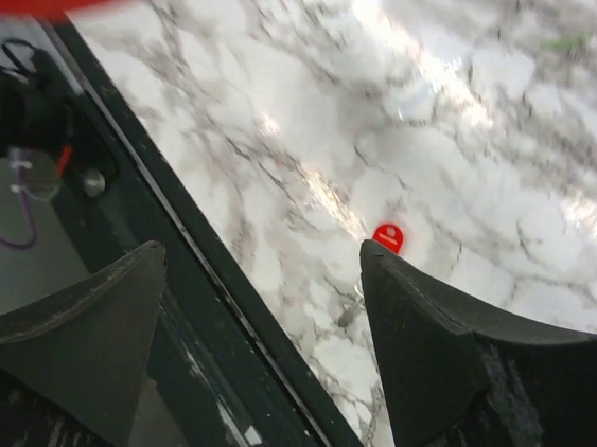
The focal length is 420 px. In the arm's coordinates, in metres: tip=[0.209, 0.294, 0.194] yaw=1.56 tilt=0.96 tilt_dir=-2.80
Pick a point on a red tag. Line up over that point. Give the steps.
Red tag: at (388, 235)
Where the gripper would land: (380, 219)
Gap right in the picture ≈ 0.006 m
Gap up in the picture ≈ -0.012 m
Picture right, in the arm's axes = (cos(yaw), sin(yaw)) = (cos(1.56), sin(1.56)) = (0.011, 1.000)
Picture up, in the arm's axes = (-sin(yaw), cos(yaw)) = (-1.000, 0.011)
Move = gap right · picture right + gap up · picture up = 0.006 · (0.011, 1.000) + (-0.012) · (-1.000, 0.011) = (0.012, 0.006) m
New position = tip + move = (0.209, 0.294) + (0.012, 0.006) = (0.221, 0.300) m
Length of the move = √(0.012² + 0.006²) = 0.013 m
Lined up before the move (within 0.02 m)? 0.013 < 0.02, so yes
